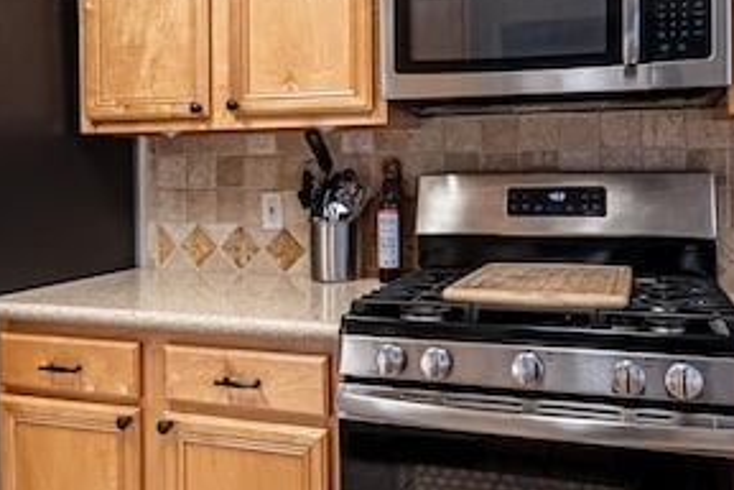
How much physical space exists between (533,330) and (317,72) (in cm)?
83

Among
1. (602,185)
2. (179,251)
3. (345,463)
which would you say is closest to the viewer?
(345,463)

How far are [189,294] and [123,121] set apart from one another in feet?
1.69

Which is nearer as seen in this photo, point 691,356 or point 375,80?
point 691,356

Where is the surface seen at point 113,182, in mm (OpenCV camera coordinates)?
(-749, -193, 2352)

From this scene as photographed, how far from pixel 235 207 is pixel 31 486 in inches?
34.9

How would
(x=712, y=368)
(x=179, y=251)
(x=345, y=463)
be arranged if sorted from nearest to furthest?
(x=712, y=368) → (x=345, y=463) → (x=179, y=251)

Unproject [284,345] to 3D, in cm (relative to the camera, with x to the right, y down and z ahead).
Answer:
(-17, 20, 165)

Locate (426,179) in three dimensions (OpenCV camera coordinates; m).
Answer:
(0.16, -0.18, 2.04)

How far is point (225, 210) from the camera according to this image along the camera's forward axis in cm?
238

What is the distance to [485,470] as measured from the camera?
58.5 inches

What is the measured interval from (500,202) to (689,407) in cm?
78

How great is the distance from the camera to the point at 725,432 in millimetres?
1315

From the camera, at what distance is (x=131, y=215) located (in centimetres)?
244

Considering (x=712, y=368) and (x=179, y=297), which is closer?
(x=712, y=368)

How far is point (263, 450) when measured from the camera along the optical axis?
5.52 ft

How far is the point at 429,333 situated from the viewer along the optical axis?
4.88 ft

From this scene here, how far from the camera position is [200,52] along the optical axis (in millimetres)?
1981

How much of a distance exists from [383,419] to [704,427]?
0.57m

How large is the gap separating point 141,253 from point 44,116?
1.87 ft

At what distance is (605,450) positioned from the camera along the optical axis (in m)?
1.40

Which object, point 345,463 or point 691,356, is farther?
point 345,463

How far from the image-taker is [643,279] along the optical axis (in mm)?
1804
